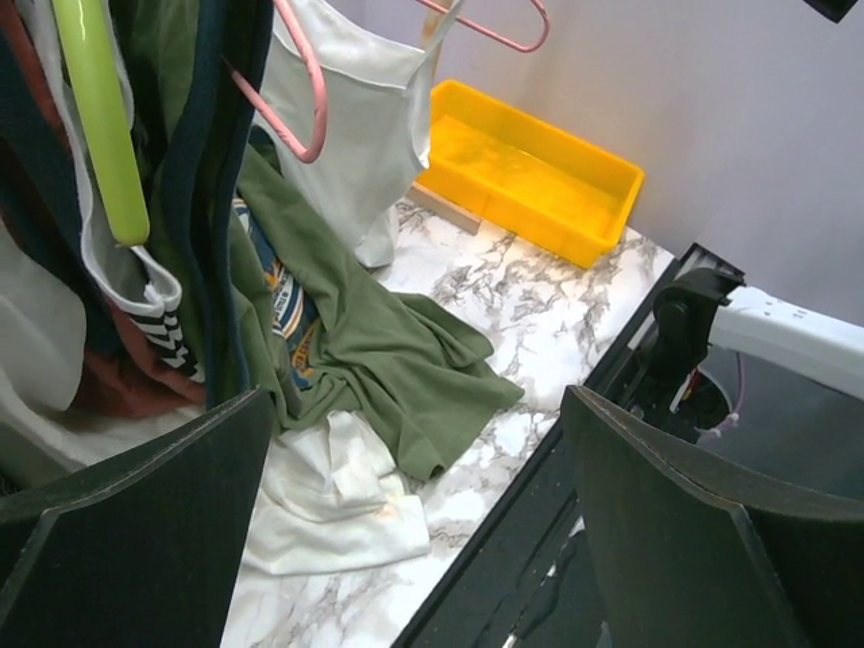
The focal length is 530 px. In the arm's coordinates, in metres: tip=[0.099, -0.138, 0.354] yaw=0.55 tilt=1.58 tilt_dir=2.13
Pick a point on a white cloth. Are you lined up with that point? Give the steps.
White cloth: at (334, 506)
Going straight down, the gripper lands at: (328, 639)
Gap right in the picture ≈ -0.009 m
Gap up in the picture ≈ 0.090 m
Picture right, in the arm's axes = (cos(yaw), sin(yaw)) = (cos(0.55), sin(0.55)) = (0.853, 0.523)
Picture up, in the arm's axes = (-sin(yaw), cos(yaw)) = (-0.523, 0.853)
Move = gap right × picture right + gap up × picture up = -0.009 × (0.853, 0.523) + 0.090 × (-0.523, 0.853) = (-0.055, 0.072) m
Goal = tip + move = (0.099, -0.138) + (-0.055, 0.072) = (0.044, -0.066) m
Length of the move = √((-0.055)² + 0.072²) = 0.091 m
Lined up (within 0.02 m)? 0.091 ≥ 0.02, so no
